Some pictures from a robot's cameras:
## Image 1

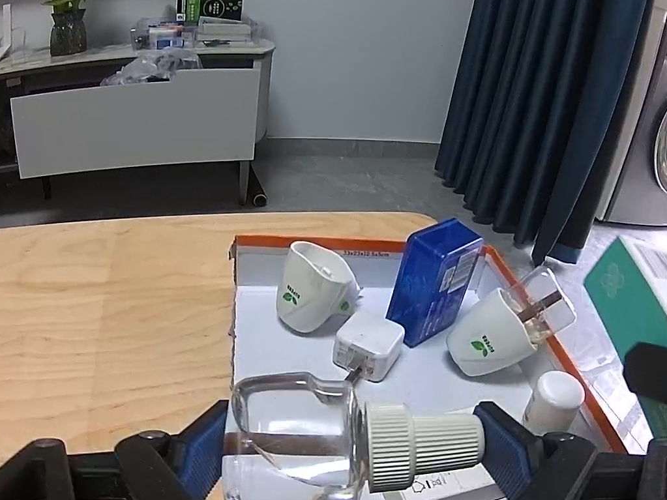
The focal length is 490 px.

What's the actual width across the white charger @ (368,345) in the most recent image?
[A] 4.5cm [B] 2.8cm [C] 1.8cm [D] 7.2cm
A
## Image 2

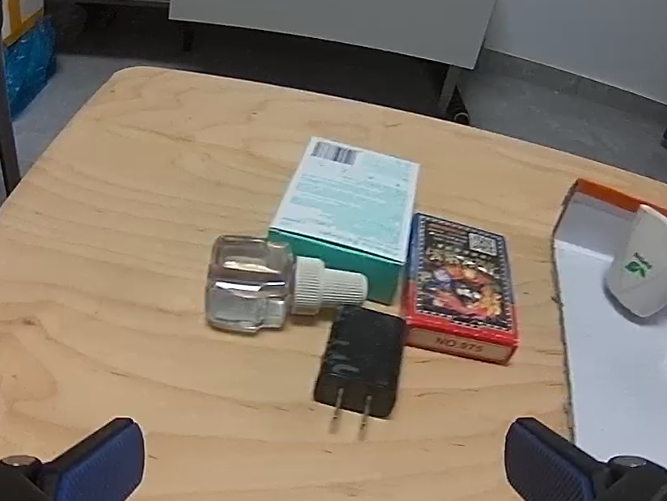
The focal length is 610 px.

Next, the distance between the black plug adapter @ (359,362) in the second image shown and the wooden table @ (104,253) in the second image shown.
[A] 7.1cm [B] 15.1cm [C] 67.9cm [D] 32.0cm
B
